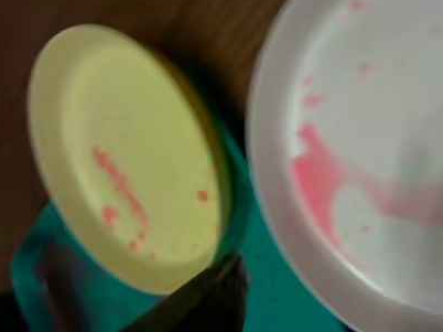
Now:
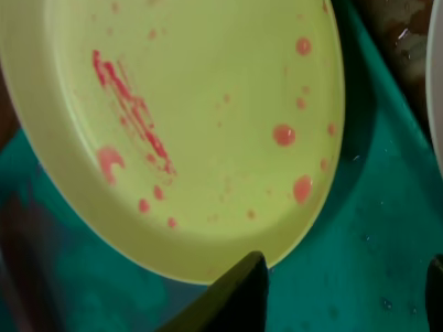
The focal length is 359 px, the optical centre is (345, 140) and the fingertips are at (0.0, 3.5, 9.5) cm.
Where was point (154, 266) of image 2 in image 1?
[141, 286]
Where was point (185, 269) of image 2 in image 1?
[163, 285]
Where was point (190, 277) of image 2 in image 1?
[162, 292]
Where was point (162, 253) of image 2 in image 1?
[146, 277]
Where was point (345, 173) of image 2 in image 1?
[240, 215]
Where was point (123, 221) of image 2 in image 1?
[123, 256]
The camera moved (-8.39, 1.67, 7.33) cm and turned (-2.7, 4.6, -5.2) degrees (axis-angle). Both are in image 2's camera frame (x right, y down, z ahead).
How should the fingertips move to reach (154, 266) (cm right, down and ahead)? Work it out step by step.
Match in image 1: (141, 286)
Lens distortion: small
Without the rotation = (141, 286) rotated by (2.7, -4.6, 5.2) degrees = (93, 253)
Shift in x = 93 - 154 = -61 px
Pixels from centre = 93 - 345 = -252 px
Depth = (focal length · move right - pixels from centre · move ahead) / shift = (359 · (-8.39) - (-252) · 7.33) / (-61) = (-3012.01 - (-1847.16)) / (-61) = -1164.85 / (-61) = 19.1 cm
Right of the camera = (x - centre x) · depth / focal length = (154 - 345) · 19.1 / 359 = -10.2 cm
Down from the camera = (y - centre y) · depth / focal length = (266 - 140) · 19.1 / 359 = 6.7 cm
Offset = (right, down, depth) - fingertips = (-10.2, 6.7, 19.1) - (0.0, 3.5, 9.5) = (-10.2, 3.2, 9.6) cm
Would the fingertips close on that exact spot? no
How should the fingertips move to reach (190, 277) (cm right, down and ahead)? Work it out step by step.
Match in image 1: (162, 292)
Lens distortion: small
Without the rotation = (162, 292) rotated by (2.7, -4.6, 5.2) degrees = (115, 260)
Shift in x = 115 - 190 = -75 px
Pixels from centre = 115 - 345 = -230 px
Depth = (focal length · move right - pixels from centre · move ahead) / shift = (359 · (-8.39) - (-230) · 7.33) / (-75) = (-3012.01 - (-1685.9)) / (-75) = -1326.11 / (-75) = 17.7 cm
Right of the camera = (x - centre x) · depth / focal length = (190 - 345) · 17.7 / 359 = -7.6 cm
Down from the camera = (y - centre y) · depth / focal length = (277 - 140) · 17.7 / 359 = 6.8 cm
Offset = (right, down, depth) - fingertips = (-7.6, 6.8, 17.7) - (0.0, 3.5, 9.5) = (-7.6, 3.3, 8.2) cm
Would the fingertips close on that exact spot? no
